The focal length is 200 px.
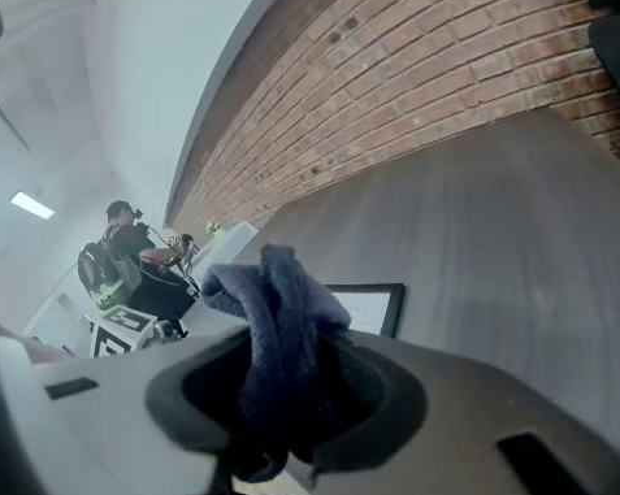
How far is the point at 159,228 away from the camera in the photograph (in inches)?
131.92

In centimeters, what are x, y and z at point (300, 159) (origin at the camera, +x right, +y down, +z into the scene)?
(-3.6, -39.9, 83.2)

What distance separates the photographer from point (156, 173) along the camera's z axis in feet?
4.74

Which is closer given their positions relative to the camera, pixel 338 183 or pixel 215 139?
pixel 338 183

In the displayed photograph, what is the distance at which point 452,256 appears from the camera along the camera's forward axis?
258 millimetres

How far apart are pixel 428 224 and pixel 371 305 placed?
186 mm

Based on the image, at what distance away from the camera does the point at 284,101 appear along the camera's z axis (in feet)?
2.13

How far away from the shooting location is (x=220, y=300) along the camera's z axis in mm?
94

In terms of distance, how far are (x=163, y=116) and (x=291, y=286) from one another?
1360 millimetres

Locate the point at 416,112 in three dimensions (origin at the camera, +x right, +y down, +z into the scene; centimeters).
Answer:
(33.8, -40.1, 48.9)

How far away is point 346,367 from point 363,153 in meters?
0.75

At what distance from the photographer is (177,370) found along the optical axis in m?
0.05

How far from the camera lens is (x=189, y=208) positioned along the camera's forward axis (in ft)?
6.71

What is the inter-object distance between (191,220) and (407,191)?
8.535 feet

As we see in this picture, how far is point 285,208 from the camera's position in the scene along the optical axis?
1021 mm

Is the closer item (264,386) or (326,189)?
(264,386)

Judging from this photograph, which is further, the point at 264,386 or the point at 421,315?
the point at 421,315

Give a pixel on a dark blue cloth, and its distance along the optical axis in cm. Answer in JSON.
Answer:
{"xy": [272, 338], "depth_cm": 7.8}
